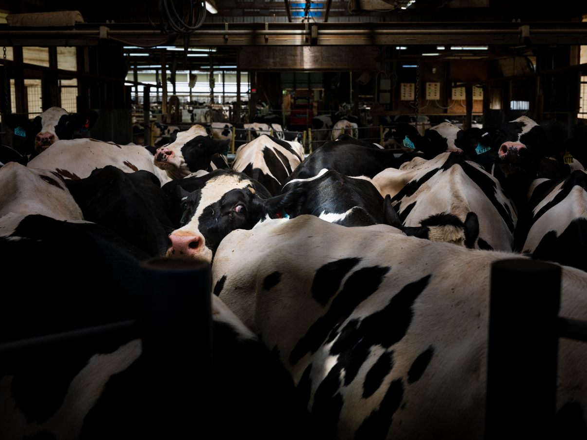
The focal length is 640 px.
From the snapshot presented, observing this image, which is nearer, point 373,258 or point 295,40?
point 373,258

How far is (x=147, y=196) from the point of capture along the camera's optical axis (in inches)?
217

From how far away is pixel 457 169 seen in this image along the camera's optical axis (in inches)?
204

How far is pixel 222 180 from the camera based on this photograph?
5.19m

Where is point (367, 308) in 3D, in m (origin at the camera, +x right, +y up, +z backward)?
(0.29, -0.35, -2.49)

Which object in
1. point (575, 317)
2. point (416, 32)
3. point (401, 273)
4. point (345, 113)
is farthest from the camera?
point (345, 113)

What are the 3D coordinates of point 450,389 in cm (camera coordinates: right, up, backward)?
(48, -52, -194)

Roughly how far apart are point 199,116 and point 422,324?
1299 inches

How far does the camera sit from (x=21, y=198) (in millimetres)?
4390

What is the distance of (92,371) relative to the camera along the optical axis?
190 centimetres

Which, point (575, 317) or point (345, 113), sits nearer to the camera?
point (575, 317)

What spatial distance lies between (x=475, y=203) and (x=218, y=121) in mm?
20905

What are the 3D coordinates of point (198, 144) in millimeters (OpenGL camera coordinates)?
(-1256, 1000, -8411)

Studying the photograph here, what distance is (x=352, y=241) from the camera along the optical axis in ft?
9.72

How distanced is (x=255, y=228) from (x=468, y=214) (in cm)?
134

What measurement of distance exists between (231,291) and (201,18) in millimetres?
4809

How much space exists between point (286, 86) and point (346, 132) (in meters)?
23.5

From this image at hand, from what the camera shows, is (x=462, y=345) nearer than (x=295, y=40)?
Yes

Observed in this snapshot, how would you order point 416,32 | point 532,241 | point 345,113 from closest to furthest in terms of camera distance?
point 532,241, point 416,32, point 345,113

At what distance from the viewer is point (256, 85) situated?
23465 mm

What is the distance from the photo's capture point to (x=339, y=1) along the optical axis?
19.2 m

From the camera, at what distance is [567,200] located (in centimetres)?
441

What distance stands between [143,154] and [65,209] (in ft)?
11.4
